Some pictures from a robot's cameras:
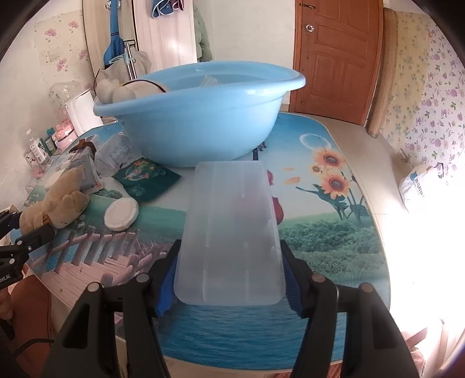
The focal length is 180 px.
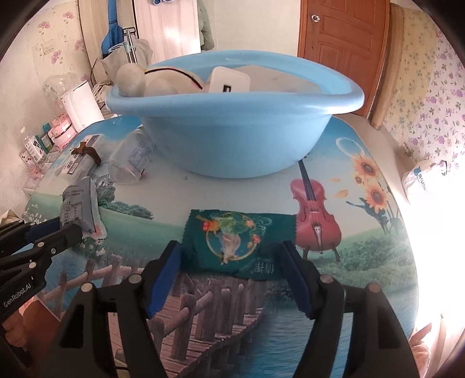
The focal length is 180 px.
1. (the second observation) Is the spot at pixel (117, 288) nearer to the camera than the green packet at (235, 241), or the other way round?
the spot at pixel (117, 288)
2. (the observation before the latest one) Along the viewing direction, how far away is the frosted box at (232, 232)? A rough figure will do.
about 0.11 m
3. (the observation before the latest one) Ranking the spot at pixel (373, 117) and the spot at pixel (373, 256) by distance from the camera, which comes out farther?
the spot at pixel (373, 117)
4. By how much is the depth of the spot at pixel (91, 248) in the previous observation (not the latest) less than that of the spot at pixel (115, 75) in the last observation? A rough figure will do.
0.46 m
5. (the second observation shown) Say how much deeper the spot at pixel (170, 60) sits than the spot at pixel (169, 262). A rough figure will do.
about 0.11 m
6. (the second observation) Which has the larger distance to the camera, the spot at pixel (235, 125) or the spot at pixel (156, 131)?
the spot at pixel (156, 131)
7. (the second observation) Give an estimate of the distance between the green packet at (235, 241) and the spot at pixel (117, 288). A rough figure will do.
about 0.09 m
